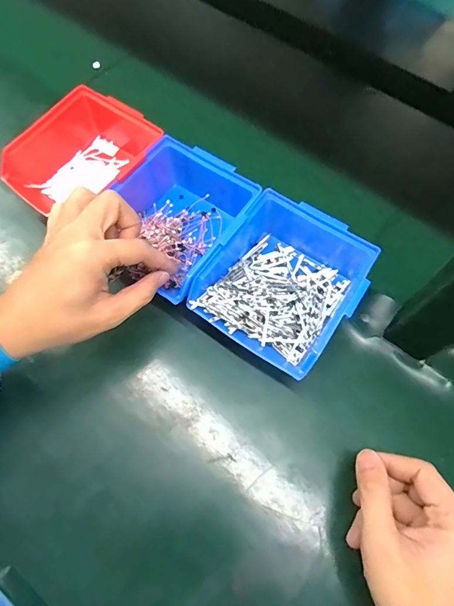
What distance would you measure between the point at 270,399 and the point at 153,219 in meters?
0.208

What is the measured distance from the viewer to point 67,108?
0.409 meters

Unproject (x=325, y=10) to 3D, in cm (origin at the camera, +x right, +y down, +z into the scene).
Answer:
(25.4, -75.3, 99.0)

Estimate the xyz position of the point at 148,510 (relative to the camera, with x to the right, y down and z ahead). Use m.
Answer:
(-0.063, 0.168, 0.311)

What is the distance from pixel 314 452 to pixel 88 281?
0.234 m

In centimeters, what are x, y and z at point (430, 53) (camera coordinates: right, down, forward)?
(59.1, -72.4, 111.8)

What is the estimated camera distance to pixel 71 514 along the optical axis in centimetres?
31.1

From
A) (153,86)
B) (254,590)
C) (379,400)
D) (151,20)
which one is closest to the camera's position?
(254,590)

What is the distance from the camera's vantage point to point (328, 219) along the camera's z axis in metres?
0.350

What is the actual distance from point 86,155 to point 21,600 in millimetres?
428

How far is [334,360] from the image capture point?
36.5 cm

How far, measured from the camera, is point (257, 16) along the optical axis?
63.5 cm

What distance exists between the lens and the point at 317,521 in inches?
12.25

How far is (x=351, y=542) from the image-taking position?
11.47 inches

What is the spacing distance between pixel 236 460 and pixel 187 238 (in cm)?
22.0

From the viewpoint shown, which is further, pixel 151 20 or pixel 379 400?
pixel 151 20

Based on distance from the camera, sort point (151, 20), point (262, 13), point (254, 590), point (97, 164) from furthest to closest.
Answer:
point (151, 20) > point (262, 13) > point (97, 164) > point (254, 590)

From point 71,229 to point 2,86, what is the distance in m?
0.348

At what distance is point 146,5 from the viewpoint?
3.638 feet

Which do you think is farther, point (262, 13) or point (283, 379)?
point (262, 13)

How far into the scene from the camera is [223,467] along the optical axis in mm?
326

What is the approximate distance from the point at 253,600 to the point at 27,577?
0.562ft

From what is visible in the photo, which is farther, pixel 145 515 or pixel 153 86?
pixel 153 86
